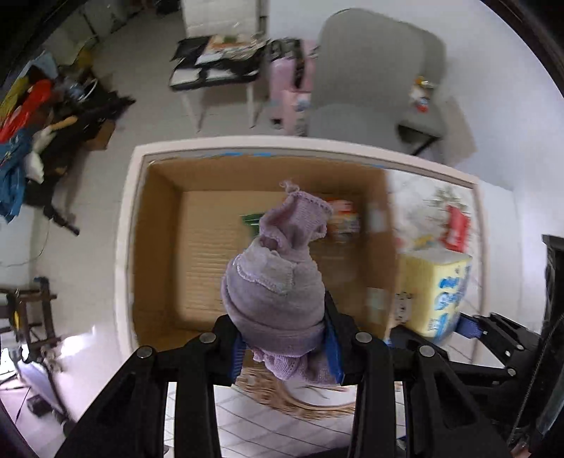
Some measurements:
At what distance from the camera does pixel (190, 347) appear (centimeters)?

7 centimeters

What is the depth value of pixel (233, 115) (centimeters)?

115 centimeters

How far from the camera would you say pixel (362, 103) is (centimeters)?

69 centimeters

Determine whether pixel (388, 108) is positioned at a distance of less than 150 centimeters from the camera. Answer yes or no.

Yes

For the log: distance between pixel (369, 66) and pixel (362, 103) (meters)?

0.18 meters

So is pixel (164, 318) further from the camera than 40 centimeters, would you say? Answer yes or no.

No

